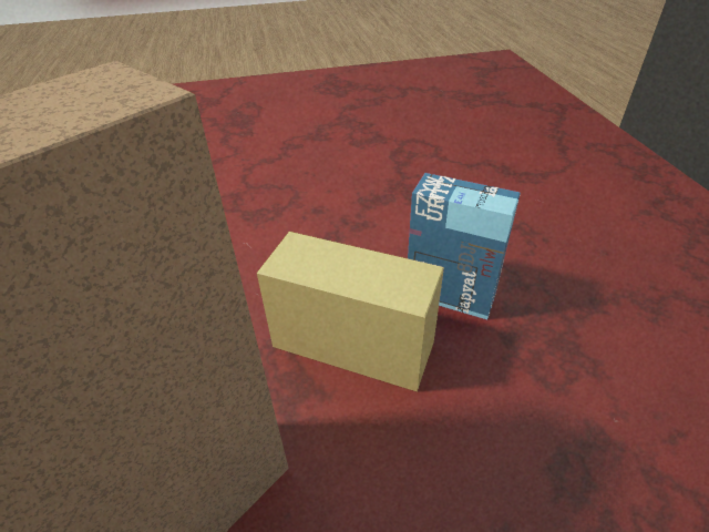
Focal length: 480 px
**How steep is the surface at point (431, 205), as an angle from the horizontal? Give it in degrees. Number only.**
90

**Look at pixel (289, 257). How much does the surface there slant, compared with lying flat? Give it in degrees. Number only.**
0

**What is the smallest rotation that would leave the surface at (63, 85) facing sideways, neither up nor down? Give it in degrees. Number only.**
90

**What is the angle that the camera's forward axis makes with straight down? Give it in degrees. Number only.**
48

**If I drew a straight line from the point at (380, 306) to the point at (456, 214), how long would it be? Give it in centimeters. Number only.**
9.9

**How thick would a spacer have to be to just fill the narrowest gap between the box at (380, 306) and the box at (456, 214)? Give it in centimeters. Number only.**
4.2

